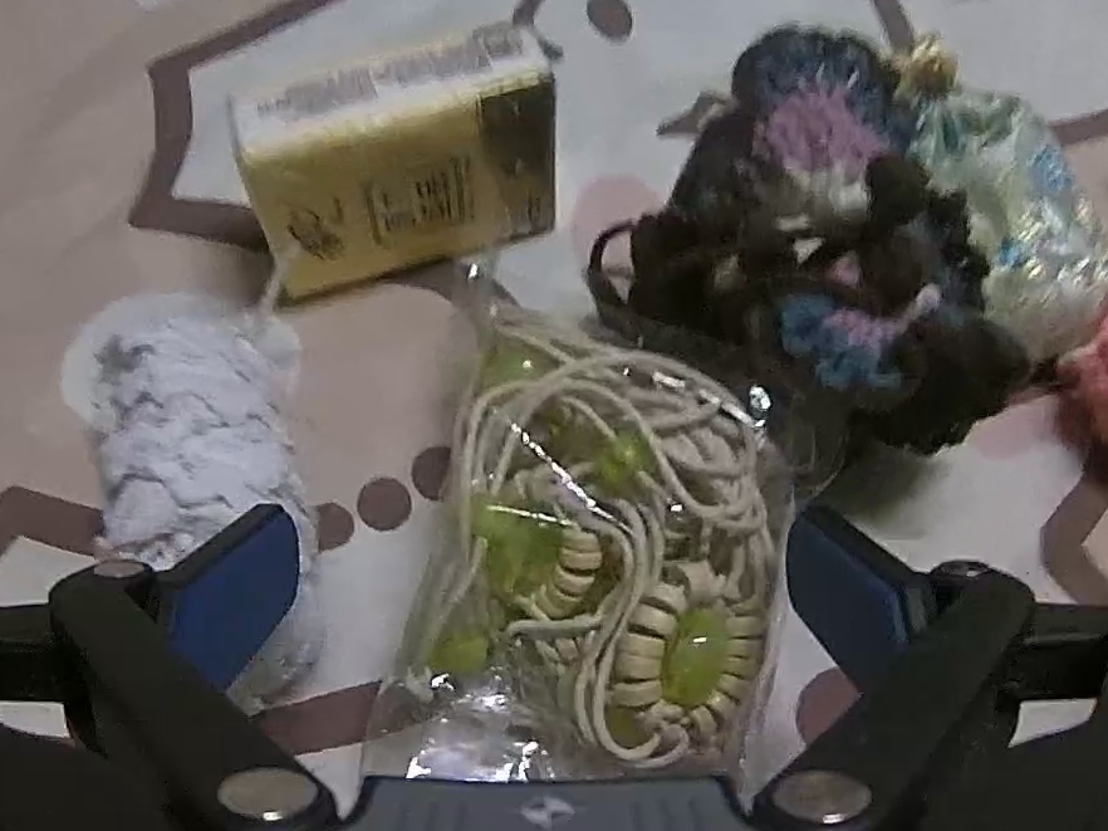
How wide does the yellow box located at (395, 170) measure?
7.2 cm.
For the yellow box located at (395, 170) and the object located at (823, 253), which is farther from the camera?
The yellow box.
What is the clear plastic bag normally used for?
It is used for holding and protecting items while keeping them visible.
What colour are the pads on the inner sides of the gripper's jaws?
The pads are blue.
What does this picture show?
A gripper is held over a patterned surface with a clear plastic bag of cords and beads, a box, a fluffy roll, a dark bundle of fuzzy material and a shiny pouch on it.
